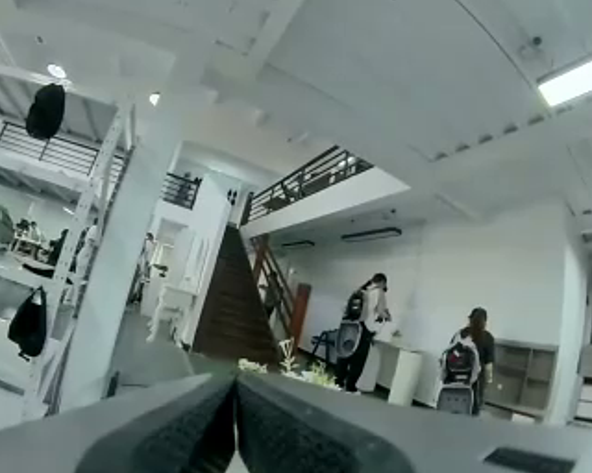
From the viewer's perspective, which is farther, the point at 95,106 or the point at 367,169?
the point at 367,169

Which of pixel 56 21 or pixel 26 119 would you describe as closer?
pixel 26 119

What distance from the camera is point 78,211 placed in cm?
86.4

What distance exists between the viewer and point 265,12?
149.0 centimetres

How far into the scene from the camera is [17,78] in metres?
0.733

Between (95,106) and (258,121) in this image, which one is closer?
(95,106)

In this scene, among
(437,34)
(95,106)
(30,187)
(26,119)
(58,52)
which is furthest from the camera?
(58,52)

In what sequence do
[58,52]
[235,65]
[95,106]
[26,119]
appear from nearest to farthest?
[26,119] → [95,106] → [235,65] → [58,52]

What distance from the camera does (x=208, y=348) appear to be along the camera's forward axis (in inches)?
132.31

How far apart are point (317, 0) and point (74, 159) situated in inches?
217.66

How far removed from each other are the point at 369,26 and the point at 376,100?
0.672 m

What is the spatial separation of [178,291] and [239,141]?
3545mm

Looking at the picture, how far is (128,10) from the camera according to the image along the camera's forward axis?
1411 mm

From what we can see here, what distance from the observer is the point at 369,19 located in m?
1.445

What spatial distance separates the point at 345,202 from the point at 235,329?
2.341 metres

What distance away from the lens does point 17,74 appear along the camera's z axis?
73.3 centimetres

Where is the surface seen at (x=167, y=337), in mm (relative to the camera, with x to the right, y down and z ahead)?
(-1688, 1393, 3364)

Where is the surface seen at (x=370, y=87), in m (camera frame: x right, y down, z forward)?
(0.599, -1.106, 1.990)

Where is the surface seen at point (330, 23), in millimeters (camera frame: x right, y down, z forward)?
(270, -1309, 1508)

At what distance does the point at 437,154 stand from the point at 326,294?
9.965 ft

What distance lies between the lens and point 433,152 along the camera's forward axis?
2.591m

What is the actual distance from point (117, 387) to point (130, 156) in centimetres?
132.8

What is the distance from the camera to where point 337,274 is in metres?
4.882
